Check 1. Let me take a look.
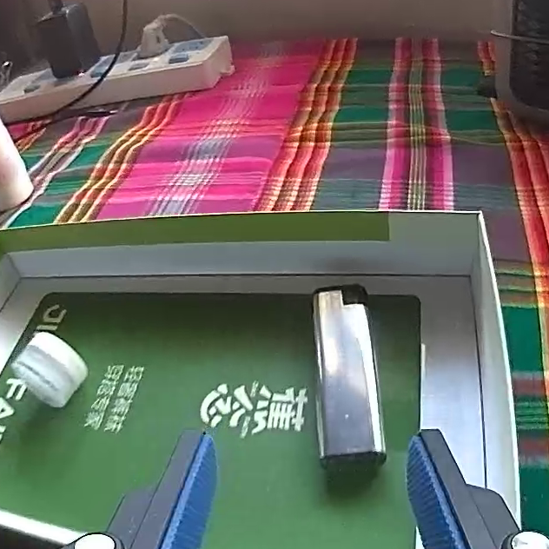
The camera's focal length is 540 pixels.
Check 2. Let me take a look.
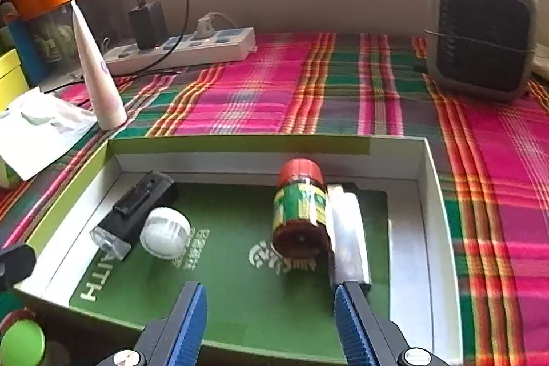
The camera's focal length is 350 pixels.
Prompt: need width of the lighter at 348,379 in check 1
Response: The lighter at 348,379 in check 1: about 2.1 cm.

